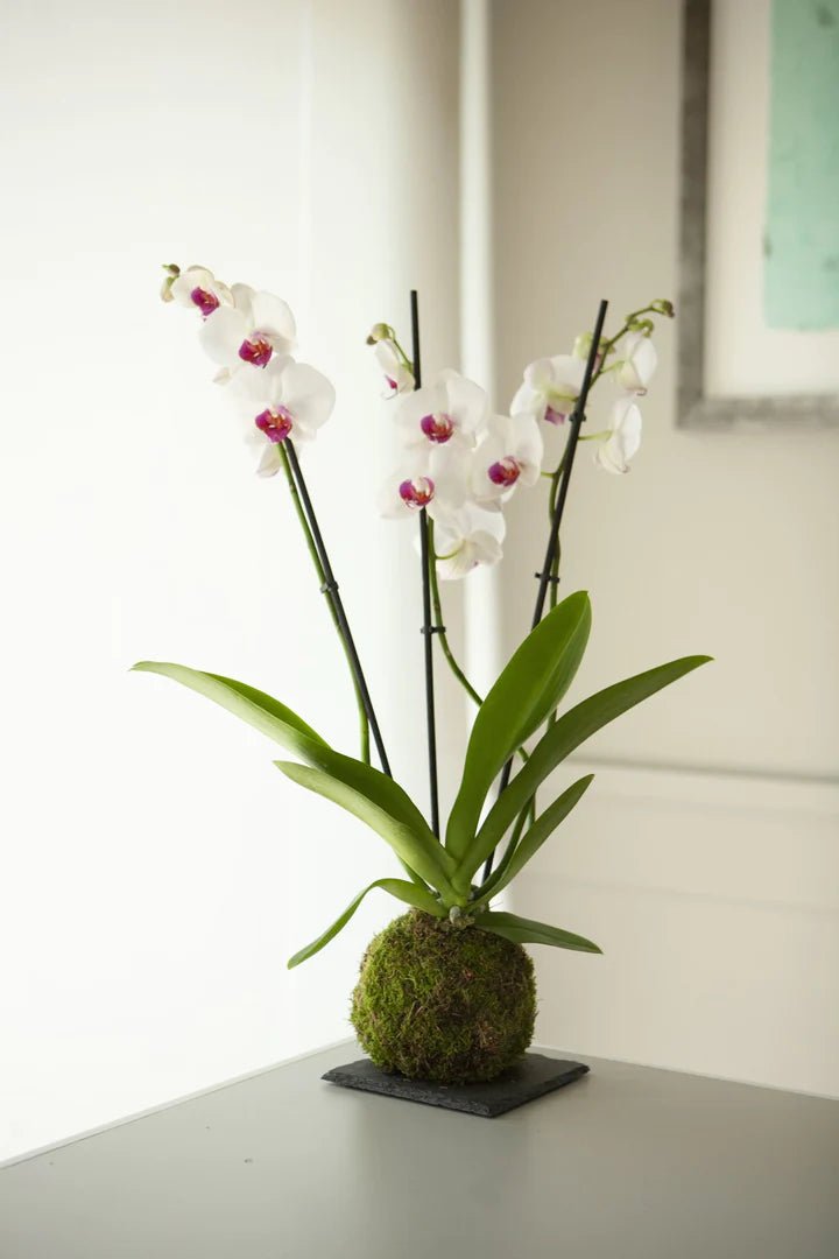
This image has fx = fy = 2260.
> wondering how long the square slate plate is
0.6 ft
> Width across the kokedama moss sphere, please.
0.4 ft
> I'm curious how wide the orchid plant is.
1.3 ft
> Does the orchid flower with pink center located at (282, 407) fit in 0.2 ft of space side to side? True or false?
false
